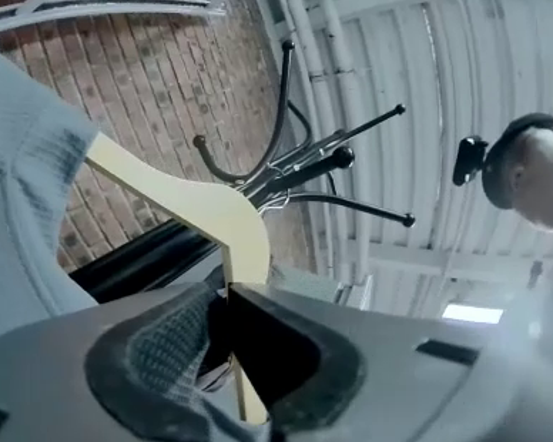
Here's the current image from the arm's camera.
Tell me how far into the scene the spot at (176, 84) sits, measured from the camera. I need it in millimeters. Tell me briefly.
Looking through the camera, the spot at (176, 84) is about 625 millimeters away.
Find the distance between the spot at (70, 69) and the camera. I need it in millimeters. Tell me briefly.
The estimated depth of the spot at (70, 69) from the camera is 314 millimeters.
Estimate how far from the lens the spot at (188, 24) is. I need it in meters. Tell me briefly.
The spot at (188, 24) appears at a camera distance of 0.603 meters.
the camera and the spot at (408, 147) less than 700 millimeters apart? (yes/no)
No.
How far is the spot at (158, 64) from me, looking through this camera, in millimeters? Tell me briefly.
Relative to the camera, the spot at (158, 64) sits at a depth of 547 millimeters.
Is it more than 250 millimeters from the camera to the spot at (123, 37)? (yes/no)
Yes.
